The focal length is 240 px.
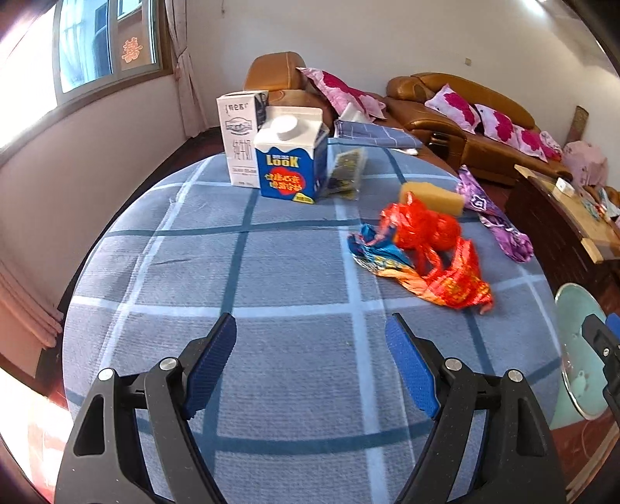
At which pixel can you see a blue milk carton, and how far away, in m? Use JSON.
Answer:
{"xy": [290, 159], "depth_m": 0.253}

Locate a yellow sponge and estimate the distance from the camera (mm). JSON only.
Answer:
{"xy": [434, 197], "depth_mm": 254}

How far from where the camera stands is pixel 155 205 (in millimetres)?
282

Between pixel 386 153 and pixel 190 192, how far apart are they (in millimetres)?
324

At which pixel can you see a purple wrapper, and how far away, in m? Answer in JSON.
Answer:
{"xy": [496, 225], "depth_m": 0.226}

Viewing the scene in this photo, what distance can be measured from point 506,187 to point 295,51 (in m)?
2.357

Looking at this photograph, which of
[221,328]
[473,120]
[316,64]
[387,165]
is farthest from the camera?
[316,64]

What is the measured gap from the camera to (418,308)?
185 mm

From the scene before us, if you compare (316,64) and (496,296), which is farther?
(316,64)

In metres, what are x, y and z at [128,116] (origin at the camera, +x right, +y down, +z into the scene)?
(-1.285, -0.980, 1.098)

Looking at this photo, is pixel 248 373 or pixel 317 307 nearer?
pixel 248 373

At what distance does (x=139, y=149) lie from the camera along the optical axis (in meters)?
1.325

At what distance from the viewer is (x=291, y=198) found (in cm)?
28.9

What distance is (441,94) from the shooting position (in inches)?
60.08

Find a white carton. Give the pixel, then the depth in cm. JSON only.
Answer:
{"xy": [240, 139], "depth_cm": 26.5}

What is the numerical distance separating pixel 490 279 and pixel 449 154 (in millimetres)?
1733

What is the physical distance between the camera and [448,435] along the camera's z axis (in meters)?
0.041

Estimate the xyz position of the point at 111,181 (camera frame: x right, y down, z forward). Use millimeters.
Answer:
(-1290, -478, 1093)

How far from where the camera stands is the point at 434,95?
5.115 feet

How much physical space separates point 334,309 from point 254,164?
0.681ft

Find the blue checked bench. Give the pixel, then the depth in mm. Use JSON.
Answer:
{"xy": [271, 279], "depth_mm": 208}

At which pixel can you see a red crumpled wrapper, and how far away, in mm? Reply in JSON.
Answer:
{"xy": [430, 248], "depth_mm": 204}

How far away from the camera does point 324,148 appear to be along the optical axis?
27.6 cm
